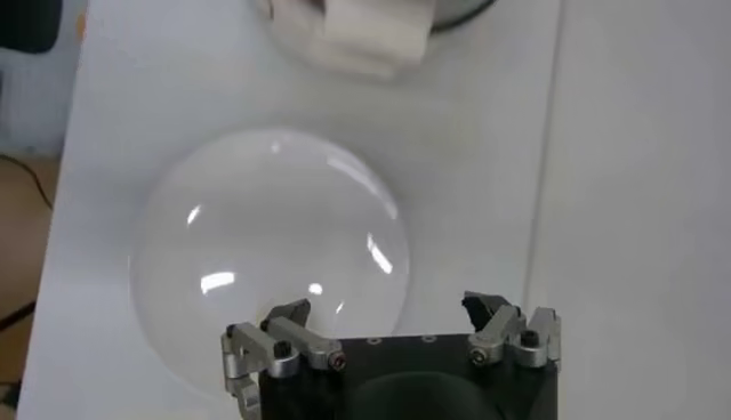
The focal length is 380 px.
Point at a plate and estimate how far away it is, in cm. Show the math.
Location: (270, 257)
Edge pixels: (135, 287), (396, 207)
Apparent span = sqrt((396 - 135)^2 + (287 - 207)^2) = 273 px
Physical span ≈ 30.9 cm
Depth = focal length * physical span / apparent span = 380 * 30.9 / 273 = 43.0 cm
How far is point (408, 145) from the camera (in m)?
0.506
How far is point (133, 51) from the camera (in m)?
0.409
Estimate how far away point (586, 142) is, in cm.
59.3
